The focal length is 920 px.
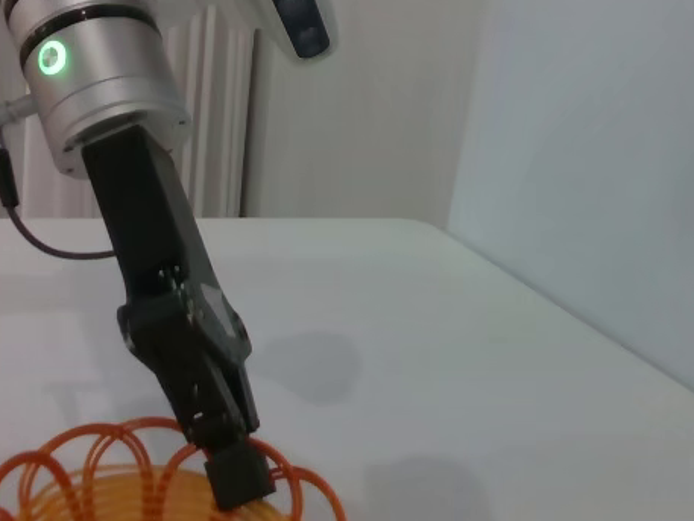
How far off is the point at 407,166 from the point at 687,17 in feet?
1.362

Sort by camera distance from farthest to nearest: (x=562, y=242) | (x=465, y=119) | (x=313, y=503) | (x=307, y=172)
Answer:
(x=307, y=172) → (x=465, y=119) → (x=562, y=242) → (x=313, y=503)

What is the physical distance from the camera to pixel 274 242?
29.74 inches

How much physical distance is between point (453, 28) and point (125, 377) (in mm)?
515

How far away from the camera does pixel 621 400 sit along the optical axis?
0.549 meters

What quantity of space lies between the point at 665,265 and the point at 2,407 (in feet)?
1.342

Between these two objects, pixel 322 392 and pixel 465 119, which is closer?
pixel 322 392

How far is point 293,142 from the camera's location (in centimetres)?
132.9

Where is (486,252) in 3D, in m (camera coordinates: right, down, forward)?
(0.122, -0.007, 0.802)

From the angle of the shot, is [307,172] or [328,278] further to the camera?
[307,172]

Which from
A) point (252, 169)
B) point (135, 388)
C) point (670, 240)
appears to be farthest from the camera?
point (252, 169)

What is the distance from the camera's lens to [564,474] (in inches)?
18.03

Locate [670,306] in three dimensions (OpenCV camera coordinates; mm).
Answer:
(209, 29, 599)

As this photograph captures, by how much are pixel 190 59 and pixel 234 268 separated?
895mm

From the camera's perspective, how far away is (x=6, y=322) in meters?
0.543

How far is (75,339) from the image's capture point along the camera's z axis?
534 mm

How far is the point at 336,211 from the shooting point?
1170mm

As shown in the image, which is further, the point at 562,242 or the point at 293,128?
the point at 293,128

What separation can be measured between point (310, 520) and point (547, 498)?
0.114 meters

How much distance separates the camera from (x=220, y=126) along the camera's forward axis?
61.39 inches

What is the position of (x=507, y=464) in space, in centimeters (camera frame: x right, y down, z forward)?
(8.0, 10.1, 46.1)

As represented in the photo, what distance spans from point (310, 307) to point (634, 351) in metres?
0.222

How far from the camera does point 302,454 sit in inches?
17.48
